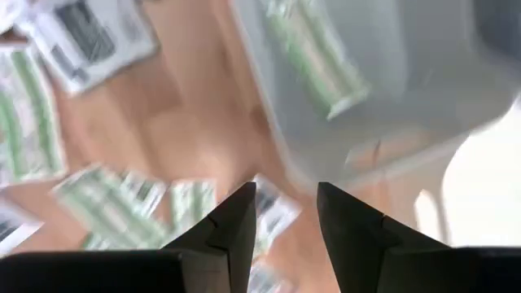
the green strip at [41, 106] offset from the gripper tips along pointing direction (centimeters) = 7.5
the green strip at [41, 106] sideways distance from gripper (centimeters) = left by 15.7
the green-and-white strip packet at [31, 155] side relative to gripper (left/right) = left
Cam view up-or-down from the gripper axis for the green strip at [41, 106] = up
